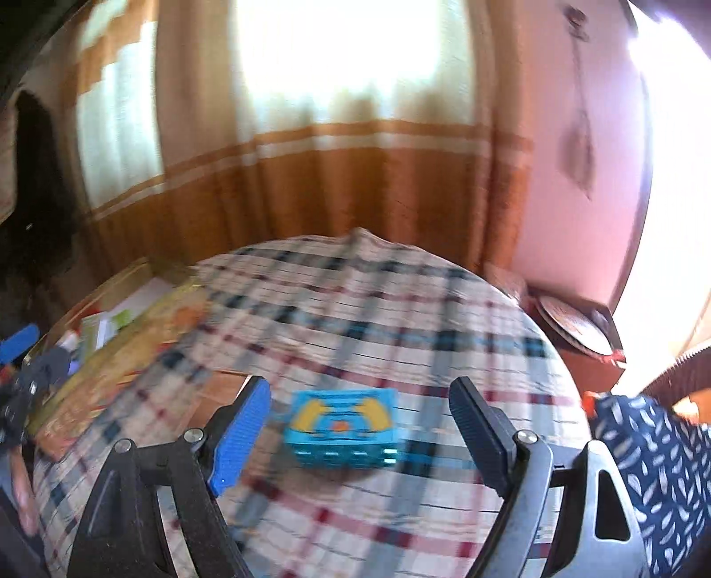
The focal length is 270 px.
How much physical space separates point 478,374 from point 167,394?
0.270 meters

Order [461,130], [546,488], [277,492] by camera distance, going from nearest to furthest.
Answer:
[546,488], [277,492], [461,130]

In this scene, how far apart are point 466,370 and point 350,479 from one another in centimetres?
11.7

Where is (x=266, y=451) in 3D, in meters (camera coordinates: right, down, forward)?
(-0.062, 0.099, 0.159)

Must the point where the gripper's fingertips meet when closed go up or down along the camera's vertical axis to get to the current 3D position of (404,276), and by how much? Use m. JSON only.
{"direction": "up", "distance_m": 0.070}

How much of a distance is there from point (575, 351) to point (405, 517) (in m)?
0.584

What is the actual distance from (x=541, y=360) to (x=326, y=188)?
1.878 ft

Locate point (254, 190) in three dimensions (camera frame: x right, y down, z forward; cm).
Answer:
(-27.4, -30.4, 63.5)

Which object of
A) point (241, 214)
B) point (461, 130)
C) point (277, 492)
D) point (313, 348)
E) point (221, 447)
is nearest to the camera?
point (221, 447)

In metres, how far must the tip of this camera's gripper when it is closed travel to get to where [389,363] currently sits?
0.092

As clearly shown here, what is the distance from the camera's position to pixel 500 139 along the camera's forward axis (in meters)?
0.407

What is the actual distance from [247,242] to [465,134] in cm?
66.2

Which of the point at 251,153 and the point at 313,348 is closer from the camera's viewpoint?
the point at 313,348

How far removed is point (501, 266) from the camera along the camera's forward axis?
55.6 cm

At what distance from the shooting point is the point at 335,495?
13.3cm

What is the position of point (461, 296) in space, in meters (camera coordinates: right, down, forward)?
(0.105, -0.010, 0.267)

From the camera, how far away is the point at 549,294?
2.178 ft

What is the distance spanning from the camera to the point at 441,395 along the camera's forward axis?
184 millimetres

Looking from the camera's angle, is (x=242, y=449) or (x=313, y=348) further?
(x=313, y=348)

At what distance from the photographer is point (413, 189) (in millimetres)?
581

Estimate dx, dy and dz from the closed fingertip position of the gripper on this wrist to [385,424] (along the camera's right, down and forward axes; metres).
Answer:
(0.014, 0.029, 0.011)

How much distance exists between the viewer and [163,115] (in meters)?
0.458

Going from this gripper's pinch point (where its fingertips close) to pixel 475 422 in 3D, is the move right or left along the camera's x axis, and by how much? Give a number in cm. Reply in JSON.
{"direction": "right", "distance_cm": 4.0}

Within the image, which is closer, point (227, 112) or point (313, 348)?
point (313, 348)

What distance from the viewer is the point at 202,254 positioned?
0.723 m

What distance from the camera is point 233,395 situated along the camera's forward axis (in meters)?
0.179

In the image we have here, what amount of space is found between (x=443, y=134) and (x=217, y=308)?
548 millimetres
